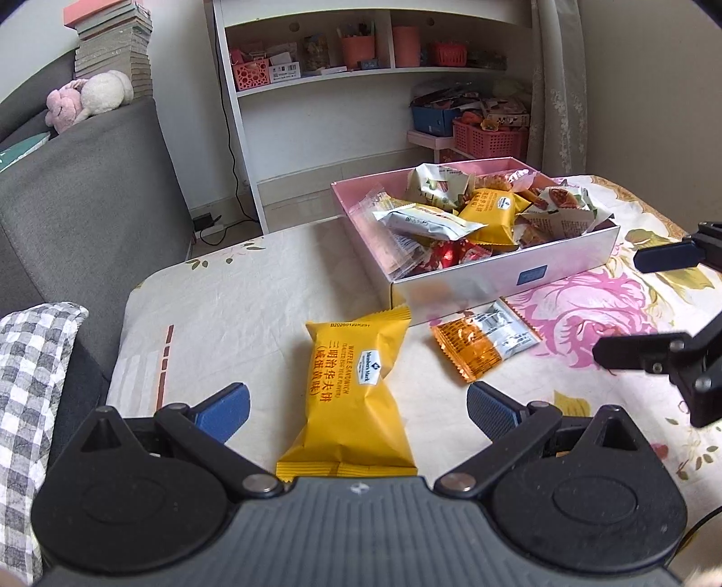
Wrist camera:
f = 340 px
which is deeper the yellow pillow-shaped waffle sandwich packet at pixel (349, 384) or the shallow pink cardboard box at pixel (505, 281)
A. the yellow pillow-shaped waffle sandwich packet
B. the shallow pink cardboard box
B.

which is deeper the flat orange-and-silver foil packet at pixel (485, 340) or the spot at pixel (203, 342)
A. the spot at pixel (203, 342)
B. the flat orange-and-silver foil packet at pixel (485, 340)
A.

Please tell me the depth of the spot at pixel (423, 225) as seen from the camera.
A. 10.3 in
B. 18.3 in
A.

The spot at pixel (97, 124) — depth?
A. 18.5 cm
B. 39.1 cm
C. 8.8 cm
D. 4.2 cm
B.

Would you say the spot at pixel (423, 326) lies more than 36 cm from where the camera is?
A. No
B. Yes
A.

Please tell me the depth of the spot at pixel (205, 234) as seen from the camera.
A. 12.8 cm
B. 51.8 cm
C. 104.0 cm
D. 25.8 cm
C.

